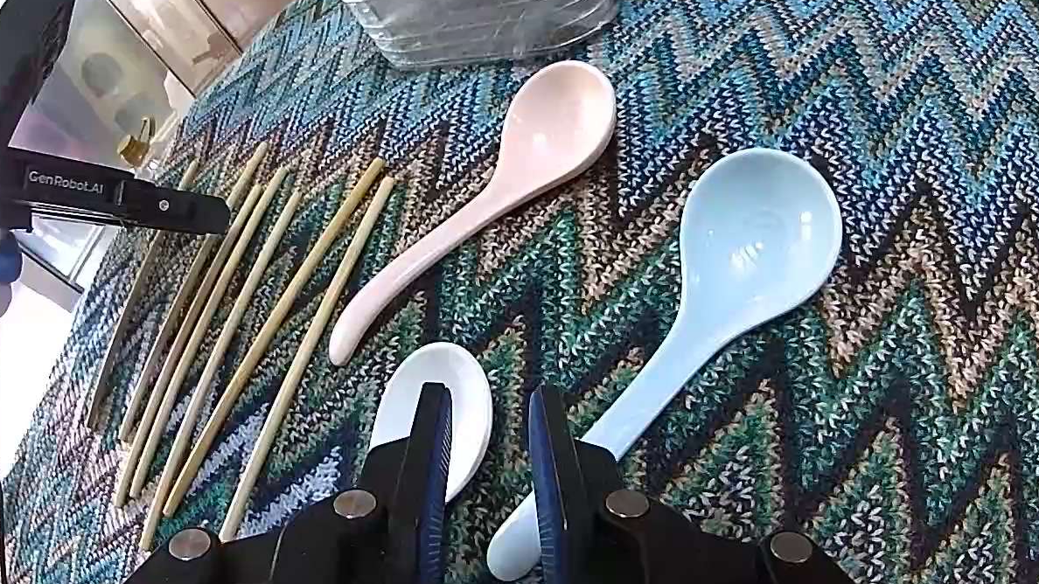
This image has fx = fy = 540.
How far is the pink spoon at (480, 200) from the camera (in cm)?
20.2
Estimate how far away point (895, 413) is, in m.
0.114
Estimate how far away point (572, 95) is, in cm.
19.6
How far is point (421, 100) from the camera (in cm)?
26.5
